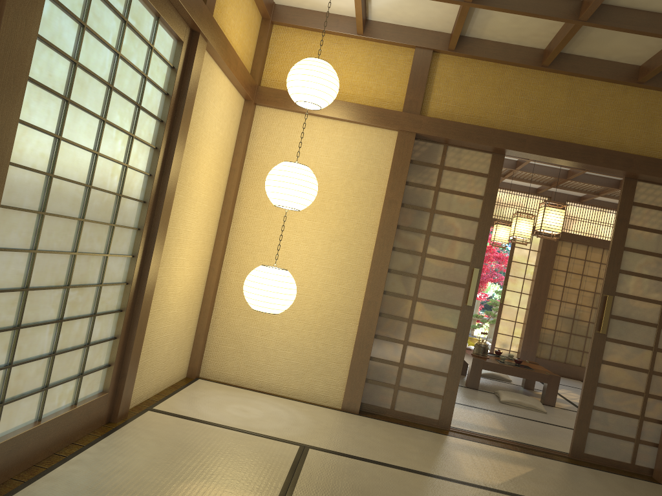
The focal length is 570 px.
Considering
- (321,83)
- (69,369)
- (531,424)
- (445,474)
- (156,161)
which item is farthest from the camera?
(531,424)

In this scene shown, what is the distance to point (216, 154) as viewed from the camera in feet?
13.5

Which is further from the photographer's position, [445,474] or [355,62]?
[355,62]

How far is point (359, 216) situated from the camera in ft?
14.9

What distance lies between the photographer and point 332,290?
4.52 metres

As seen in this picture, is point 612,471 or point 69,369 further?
point 612,471

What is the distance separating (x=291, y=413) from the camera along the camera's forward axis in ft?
13.3

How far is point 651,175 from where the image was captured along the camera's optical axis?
14.1 feet

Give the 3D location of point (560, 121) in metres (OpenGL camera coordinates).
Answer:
(1.77, 0.98, -4.43)

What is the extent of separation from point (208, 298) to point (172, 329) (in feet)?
1.97

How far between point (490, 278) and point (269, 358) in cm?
988

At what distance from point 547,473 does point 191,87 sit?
11.1 ft

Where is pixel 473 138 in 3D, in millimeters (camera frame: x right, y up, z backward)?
(1096, 843, -4409)

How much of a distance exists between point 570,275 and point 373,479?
24.7 ft

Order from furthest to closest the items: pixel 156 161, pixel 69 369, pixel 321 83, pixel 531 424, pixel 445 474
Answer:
pixel 531 424
pixel 321 83
pixel 445 474
pixel 156 161
pixel 69 369

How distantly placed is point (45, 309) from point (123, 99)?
1.01m

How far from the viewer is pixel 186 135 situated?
333 cm

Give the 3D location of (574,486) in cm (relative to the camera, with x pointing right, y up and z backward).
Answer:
(157, -154, -371)

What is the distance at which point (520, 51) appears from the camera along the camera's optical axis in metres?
4.41

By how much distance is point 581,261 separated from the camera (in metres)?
9.58

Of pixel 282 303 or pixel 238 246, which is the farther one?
pixel 238 246

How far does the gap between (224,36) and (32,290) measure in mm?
2059

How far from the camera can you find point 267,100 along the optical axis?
14.9ft
